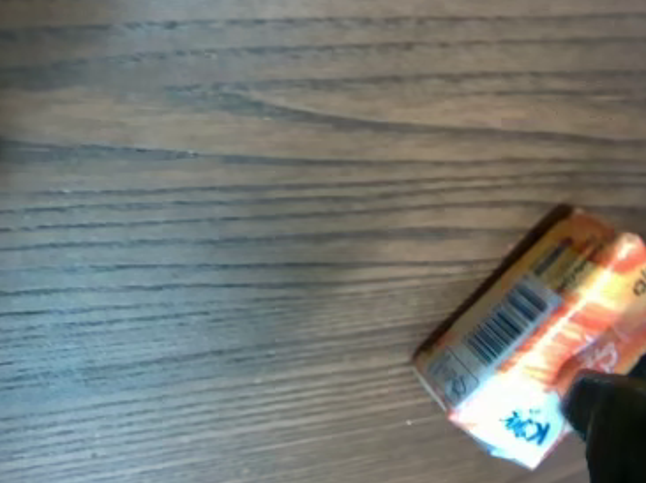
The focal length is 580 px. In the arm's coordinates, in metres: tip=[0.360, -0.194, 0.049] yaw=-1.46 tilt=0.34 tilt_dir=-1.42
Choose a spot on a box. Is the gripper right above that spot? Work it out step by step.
Box: pixel (579, 307)
Going straight down, the gripper lands at: (198, 253)
Gap right in the image ≈ 0.105 m
Gap up in the image ≈ -0.023 m
Image right, in the arm's axes = (cos(yaw), sin(yaw)) = (cos(-1.46), sin(-1.46)) = (0.111, -0.994)
Image up, in the arm's axes = (-sin(yaw), cos(yaw)) = (0.994, 0.111)
Move = gap right × image right + gap up × image up = 0.105 × (0.111, -0.994) + (-0.023) × (0.994, 0.111) = (-0.011, -0.107) m
Target = tip + move = (0.360, -0.194) + (-0.011, -0.107) = (0.349, -0.301) m
Length of the move = √((-0.011)² + (-0.107)²) = 0.108 m
Lined up (within 0.02 m)? 0.108 ≥ 0.02, so no
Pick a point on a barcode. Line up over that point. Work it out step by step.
Barcode: pixel (528, 302)
Going straight down, the gripper lands at: (198, 253)
Gap right in the image ≈ 0.097 m
Gap up in the image ≈ -0.026 m
Image right, in the arm's axes = (cos(yaw), sin(yaw)) = (cos(-1.46), sin(-1.46)) = (0.111, -0.994)
Image up, in the arm's axes = (-sin(yaw), cos(yaw)) = (0.994, 0.111)
Move = gap right × image right + gap up × image up = 0.097 × (0.111, -0.994) + (-0.026) × (0.994, 0.111) = (-0.015, -0.099) m
Target = tip + move = (0.360, -0.194) + (-0.015, -0.099) = (0.345, -0.293) m
Length of the move = √((-0.015)² + (-0.099)²) = 0.100 m
Lined up already (within 0.02 m)? 0.100 ≥ 0.02, so no
